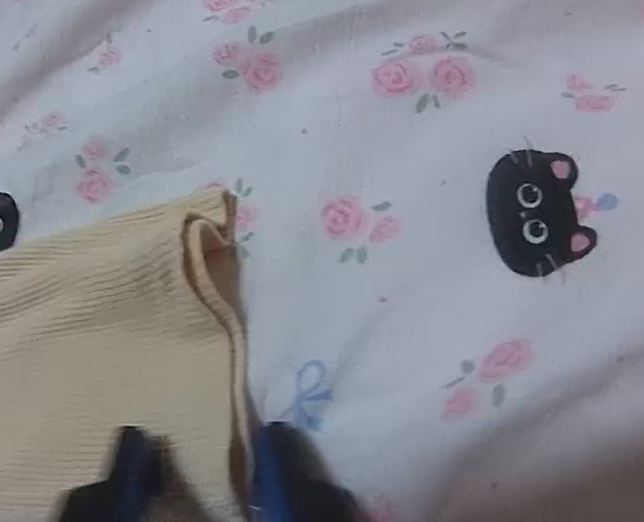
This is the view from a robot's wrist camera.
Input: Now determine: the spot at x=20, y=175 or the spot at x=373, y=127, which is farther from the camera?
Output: the spot at x=20, y=175
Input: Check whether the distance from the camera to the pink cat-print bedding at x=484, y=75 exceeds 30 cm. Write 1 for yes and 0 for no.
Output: 0
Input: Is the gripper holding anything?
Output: It doesn't clearly hold anything; its open jaws are at the edge of a folded beige ribbed cloth.
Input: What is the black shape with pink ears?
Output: A cartoon cat's face
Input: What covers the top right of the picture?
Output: White fabric with a rose print
